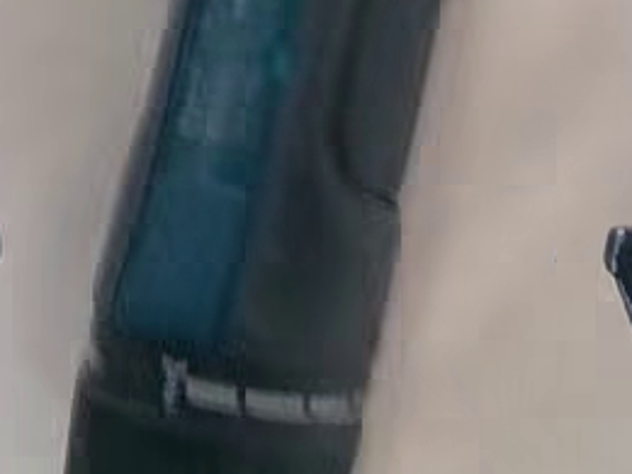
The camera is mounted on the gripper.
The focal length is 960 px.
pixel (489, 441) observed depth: 14.2cm
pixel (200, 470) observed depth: 11.1cm
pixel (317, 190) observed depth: 11.3cm
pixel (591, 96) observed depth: 14.5cm
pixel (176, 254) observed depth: 11.0cm
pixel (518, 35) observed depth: 14.4cm
